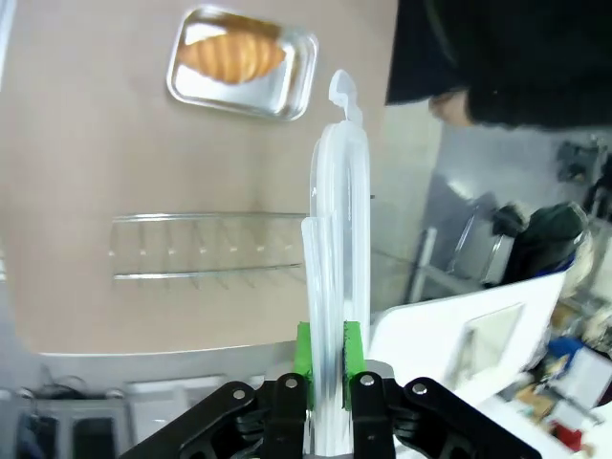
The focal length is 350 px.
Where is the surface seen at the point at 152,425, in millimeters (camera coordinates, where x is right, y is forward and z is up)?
(-699, 1314, -856)

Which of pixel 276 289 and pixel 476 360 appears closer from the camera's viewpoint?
pixel 276 289

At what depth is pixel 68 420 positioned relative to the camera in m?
1.143

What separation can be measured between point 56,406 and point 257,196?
1538 millimetres

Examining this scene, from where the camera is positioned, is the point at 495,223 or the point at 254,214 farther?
the point at 495,223

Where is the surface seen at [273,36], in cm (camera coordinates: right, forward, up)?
(-4.5, 42.1, 27.7)

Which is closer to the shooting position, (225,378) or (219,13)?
(219,13)

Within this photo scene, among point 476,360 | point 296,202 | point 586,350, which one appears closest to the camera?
point 296,202

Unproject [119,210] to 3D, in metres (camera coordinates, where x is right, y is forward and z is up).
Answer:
(-0.255, 0.426, 0.037)

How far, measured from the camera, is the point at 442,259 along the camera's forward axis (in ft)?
6.847

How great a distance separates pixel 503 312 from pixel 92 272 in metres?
1.144

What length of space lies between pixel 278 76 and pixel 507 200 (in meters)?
2.330

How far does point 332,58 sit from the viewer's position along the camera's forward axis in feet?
1.608

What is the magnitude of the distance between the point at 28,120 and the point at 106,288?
26.5 centimetres

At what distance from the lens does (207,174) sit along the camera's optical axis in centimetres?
46.6

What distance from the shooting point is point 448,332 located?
0.871m

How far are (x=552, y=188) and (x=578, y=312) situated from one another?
145.2 centimetres

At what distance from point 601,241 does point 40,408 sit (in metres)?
5.717

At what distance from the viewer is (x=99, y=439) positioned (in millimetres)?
1141

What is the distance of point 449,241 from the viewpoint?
6.773ft

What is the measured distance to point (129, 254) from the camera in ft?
1.476

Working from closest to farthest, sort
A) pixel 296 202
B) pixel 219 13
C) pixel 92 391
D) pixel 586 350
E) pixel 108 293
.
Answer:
pixel 219 13
pixel 108 293
pixel 296 202
pixel 92 391
pixel 586 350

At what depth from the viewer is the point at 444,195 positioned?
6.274ft
